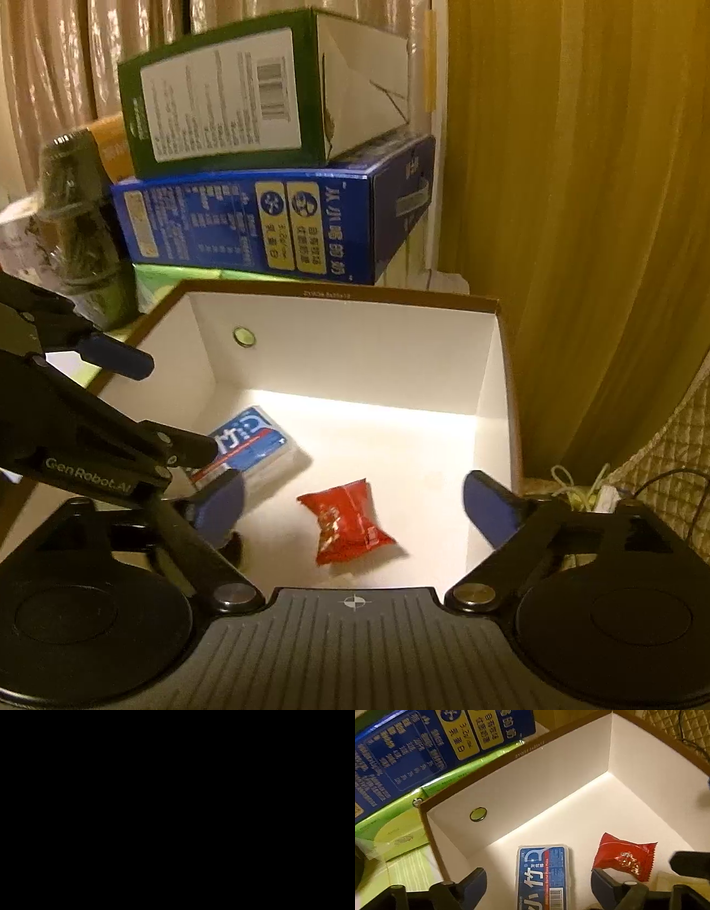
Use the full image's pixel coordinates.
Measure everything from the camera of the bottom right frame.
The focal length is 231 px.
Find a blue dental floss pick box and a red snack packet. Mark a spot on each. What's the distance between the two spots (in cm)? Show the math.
Blue dental floss pick box: at (544, 880), depth: about 22.7 cm
Red snack packet: at (624, 857), depth: about 23.4 cm
Offset across the image: about 8.9 cm
Depth offset = 23.4 - 22.7 = 0.7 cm
Total distance = sqrt(offset across the image^2 + depth offset^2) = sqrt(8.9^2 + 0.7^2) = 8.9 cm
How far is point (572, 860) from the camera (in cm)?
26.9
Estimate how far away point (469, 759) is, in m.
0.245
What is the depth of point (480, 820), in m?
0.254
